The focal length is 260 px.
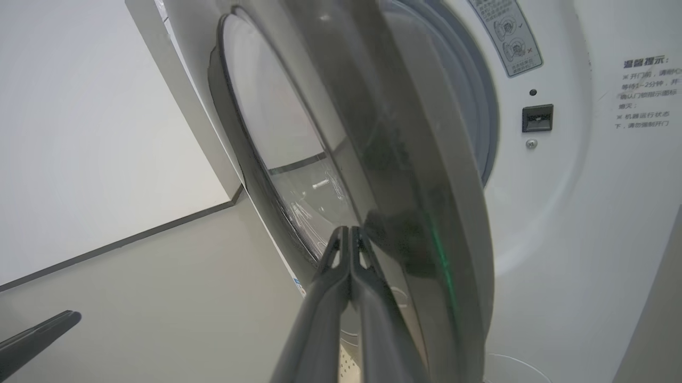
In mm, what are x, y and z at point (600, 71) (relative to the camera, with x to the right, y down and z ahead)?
(169, -78, 157)

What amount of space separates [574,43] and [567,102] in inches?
1.61

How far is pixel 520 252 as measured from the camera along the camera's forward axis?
0.845 ft

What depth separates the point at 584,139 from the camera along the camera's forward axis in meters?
0.183

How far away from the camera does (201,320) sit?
2.507 feet

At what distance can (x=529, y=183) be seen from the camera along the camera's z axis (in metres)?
0.231

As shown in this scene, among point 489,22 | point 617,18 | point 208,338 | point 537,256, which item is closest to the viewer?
point 617,18

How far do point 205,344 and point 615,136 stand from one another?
877 mm

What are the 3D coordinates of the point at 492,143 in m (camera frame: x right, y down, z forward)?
(0.141, -0.044, 0.234)

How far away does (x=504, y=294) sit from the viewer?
290mm

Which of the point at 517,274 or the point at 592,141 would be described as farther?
the point at 517,274

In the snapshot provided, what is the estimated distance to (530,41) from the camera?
0.591 ft

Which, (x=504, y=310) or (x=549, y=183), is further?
(x=504, y=310)

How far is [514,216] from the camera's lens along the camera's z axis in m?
0.254

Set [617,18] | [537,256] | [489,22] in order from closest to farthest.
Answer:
[617,18]
[489,22]
[537,256]

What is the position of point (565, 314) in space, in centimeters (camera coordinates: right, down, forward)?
(23.6, 12.9, 25.9)

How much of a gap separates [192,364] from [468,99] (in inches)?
32.47

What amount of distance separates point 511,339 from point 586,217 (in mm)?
206

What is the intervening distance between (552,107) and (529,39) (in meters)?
0.054

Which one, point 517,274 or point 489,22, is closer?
point 489,22

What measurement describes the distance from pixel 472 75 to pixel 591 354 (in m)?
0.325

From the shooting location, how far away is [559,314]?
262mm

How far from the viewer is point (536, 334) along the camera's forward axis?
0.293 metres
